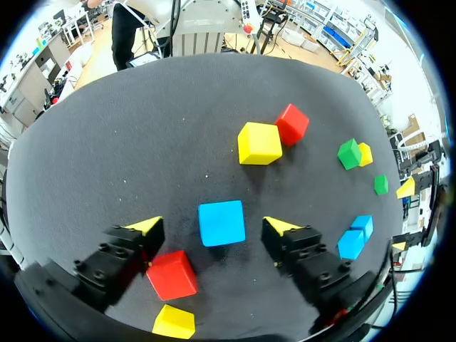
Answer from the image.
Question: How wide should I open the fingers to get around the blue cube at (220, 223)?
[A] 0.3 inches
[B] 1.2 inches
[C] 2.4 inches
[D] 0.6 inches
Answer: B

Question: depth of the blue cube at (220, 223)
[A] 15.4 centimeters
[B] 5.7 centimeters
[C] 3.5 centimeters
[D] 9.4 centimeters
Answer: D

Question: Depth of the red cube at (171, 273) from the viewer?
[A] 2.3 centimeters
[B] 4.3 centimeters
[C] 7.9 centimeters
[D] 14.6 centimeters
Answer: C

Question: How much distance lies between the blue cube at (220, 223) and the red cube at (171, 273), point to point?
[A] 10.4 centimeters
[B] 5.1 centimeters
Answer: B

